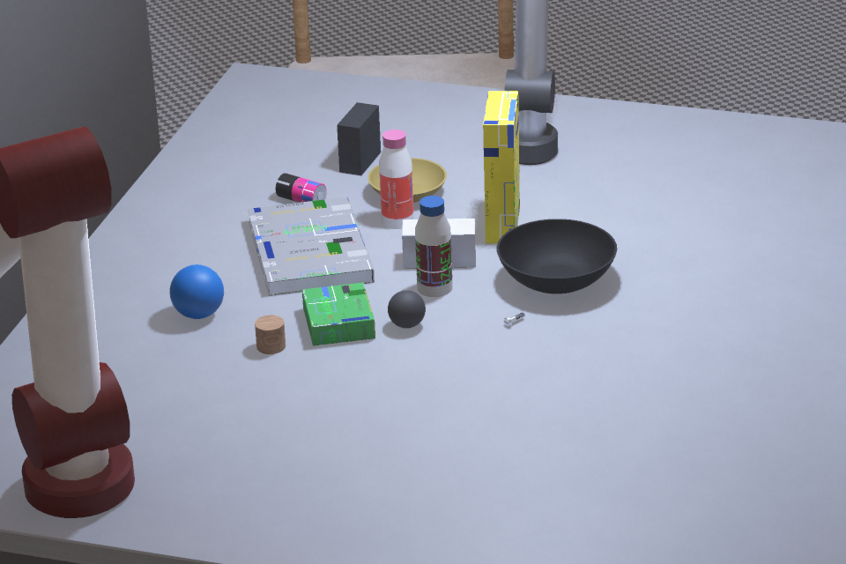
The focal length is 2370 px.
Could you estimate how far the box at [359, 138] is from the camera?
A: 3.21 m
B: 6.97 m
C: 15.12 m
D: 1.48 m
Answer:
A
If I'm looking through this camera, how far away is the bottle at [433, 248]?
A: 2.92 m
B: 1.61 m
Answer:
A
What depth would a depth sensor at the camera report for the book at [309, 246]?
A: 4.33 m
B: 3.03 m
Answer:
B
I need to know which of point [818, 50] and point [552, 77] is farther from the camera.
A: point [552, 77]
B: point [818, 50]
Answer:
B
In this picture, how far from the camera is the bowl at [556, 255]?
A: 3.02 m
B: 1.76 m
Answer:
A
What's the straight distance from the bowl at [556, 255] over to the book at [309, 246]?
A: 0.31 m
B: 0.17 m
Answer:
A
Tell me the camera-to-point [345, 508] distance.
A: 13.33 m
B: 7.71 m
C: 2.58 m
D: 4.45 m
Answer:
C
